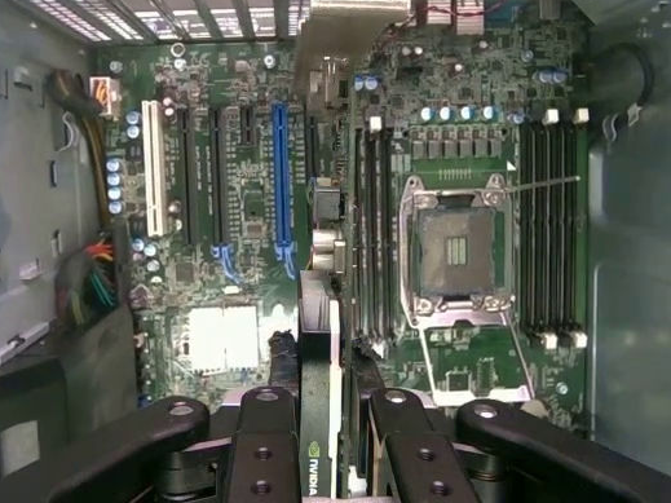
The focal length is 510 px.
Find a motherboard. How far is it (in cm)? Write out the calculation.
Position in the image: (449, 146)
Opposite edges: (111, 212), (585, 215)
Apparent size = sqrt((585 - 111)**2 + (215 - 212)**2) = 474 px
Physical size ~ 31.6 cm
Distance from the camera = focal length * physical size / apparent size = 510 * 31.6 / 474 = 34.0 cm
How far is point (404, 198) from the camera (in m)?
0.339
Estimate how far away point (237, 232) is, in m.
0.338
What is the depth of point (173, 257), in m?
0.338
